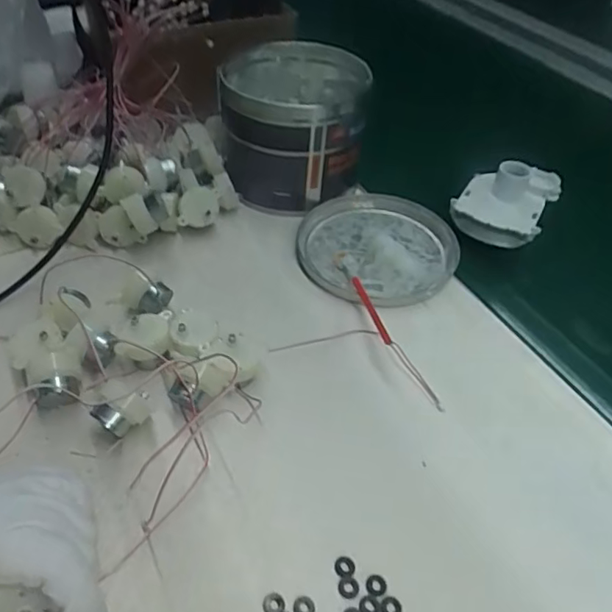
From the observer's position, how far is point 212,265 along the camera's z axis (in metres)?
0.436

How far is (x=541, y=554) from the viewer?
0.300 metres

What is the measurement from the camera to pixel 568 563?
29.7cm

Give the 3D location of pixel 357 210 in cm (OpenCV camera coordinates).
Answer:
(4.6, -8.8, 51.1)

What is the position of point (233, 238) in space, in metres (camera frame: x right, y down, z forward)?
(-0.061, -0.057, 0.466)

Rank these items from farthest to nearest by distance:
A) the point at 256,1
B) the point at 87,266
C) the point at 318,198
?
the point at 256,1 → the point at 318,198 → the point at 87,266

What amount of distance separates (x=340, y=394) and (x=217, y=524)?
11.4 centimetres

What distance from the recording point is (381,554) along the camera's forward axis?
11.35 inches

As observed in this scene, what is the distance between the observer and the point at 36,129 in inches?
19.36

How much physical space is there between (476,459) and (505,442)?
24mm

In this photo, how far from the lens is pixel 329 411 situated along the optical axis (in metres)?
0.358

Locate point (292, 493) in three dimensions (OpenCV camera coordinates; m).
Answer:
(-0.008, 0.108, 0.315)

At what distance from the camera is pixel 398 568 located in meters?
0.285

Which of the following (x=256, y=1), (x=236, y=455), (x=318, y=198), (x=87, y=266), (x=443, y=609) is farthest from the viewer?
(x=256, y=1)

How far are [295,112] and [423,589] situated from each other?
0.340 metres

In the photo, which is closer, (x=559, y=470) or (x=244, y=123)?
(x=559, y=470)

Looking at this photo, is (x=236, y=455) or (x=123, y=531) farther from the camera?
(x=236, y=455)

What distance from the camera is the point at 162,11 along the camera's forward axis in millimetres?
464

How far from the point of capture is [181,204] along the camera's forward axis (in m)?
0.470

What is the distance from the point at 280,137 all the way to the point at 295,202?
0.214ft

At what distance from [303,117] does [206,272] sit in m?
0.143

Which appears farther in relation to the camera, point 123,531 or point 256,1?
point 256,1

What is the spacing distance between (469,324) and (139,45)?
359mm
